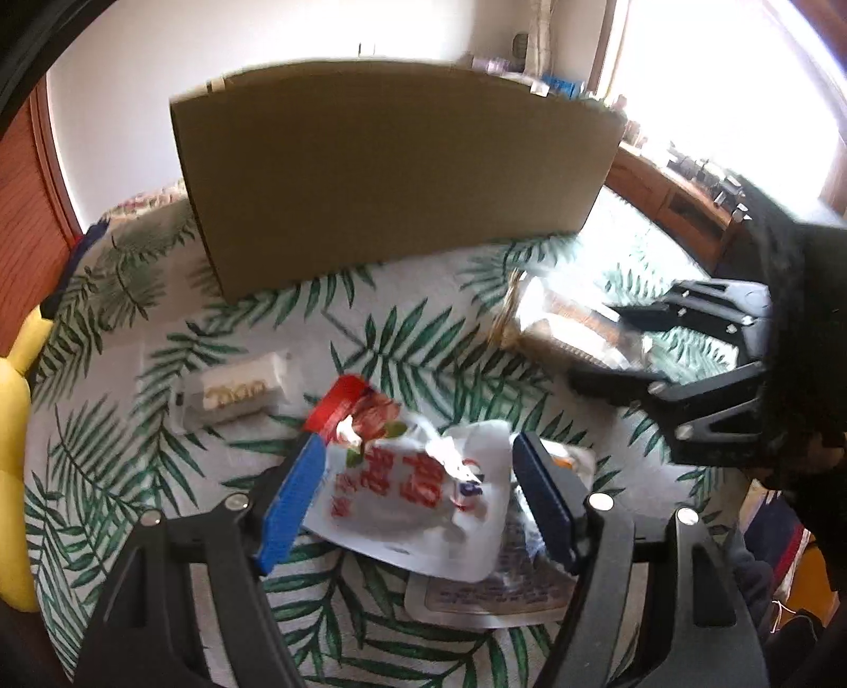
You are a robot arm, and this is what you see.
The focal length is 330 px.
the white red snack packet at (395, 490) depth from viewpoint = 104 millimetres
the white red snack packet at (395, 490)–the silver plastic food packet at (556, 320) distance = 122 millimetres
